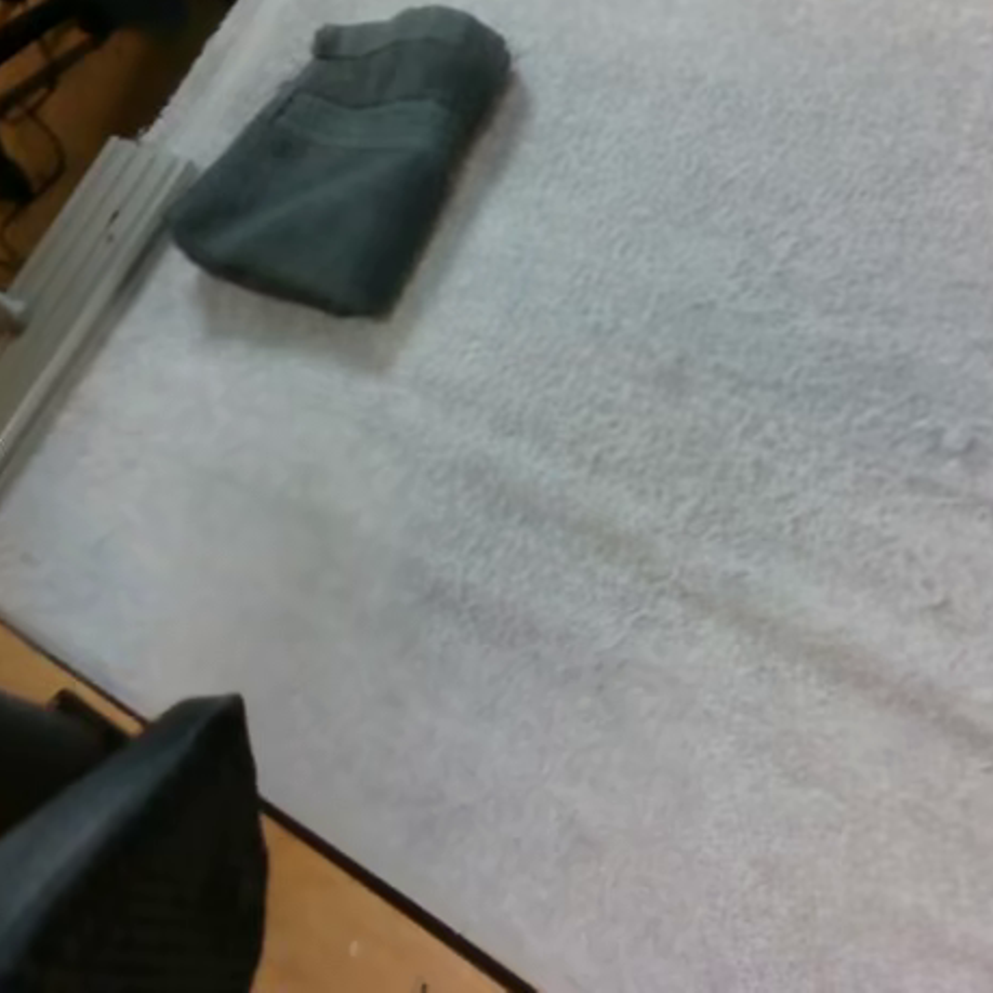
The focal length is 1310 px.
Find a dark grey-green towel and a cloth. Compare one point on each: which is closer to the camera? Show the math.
Dark grey-green towel: at (316, 208), depth: about 63.8 cm
Cloth: at (650, 587), depth: about 49.4 cm
Compare the depths: 49.4 < 63.8
Closer: cloth
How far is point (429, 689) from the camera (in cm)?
52.0
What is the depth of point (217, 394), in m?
0.66
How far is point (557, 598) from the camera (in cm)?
51.1
